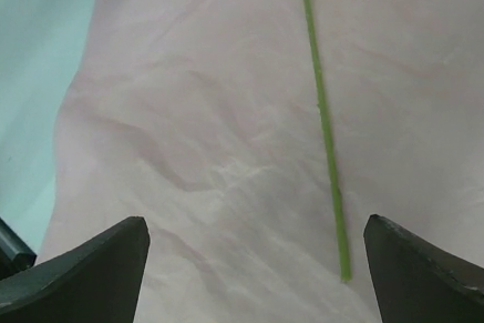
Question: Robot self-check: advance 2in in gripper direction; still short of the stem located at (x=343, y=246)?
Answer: Yes.

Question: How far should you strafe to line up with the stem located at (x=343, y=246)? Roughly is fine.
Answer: The off-center distance of the stem located at (x=343, y=246) from the gripper centerline is 6cm right.

